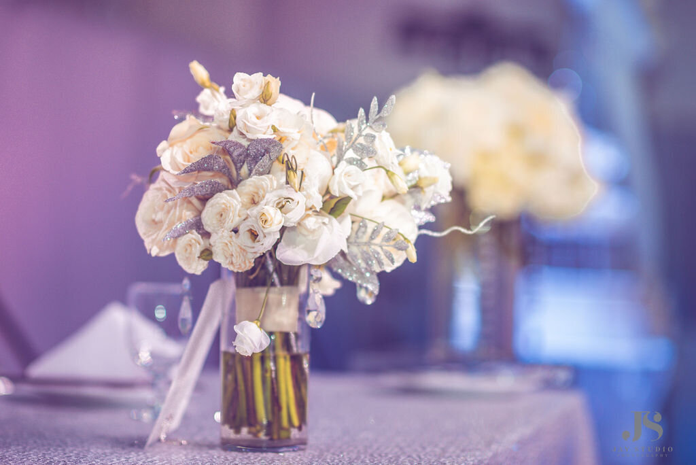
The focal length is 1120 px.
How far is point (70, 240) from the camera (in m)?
2.12
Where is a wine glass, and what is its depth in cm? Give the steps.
Location: (158, 335)
Edges: (151, 419), (162, 283)
Span in pixels = sqrt((162 - 151)^2 + (419 - 283)^2) = 136 px
Physical span ≈ 16.9 cm
Depth = focal length * physical span / span in pixels = 1120 * 16.9 / 136 = 139.2 cm
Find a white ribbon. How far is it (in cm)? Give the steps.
Location: (192, 359)
Edges: (150, 444), (227, 281)
Span in pixels = sqrt((227 - 150)^2 + (444 - 281)^2) = 180 px
Physical span ≈ 19.7 cm
Depth = focal length * physical span / span in pixels = 1120 * 19.7 / 180 = 122.6 cm
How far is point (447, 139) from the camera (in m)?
2.10
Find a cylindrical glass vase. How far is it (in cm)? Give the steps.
Location: (268, 370)
Edges: (260, 451), (276, 262)
Span in pixels = sqrt((276 - 260)^2 + (451 - 262)^2) = 190 px
Physical span ≈ 19.6 cm
Depth = focal length * physical span / span in pixels = 1120 * 19.6 / 190 = 115.5 cm
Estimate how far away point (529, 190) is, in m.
2.13
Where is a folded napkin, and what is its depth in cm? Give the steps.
Location: (103, 349)
Edges: (25, 372), (163, 332)
Span in pixels = sqrt((163 - 25)^2 + (372 - 332)^2) = 144 px
Physical span ≈ 20.2 cm
Depth = focal length * physical span / span in pixels = 1120 * 20.2 / 144 = 157.1 cm
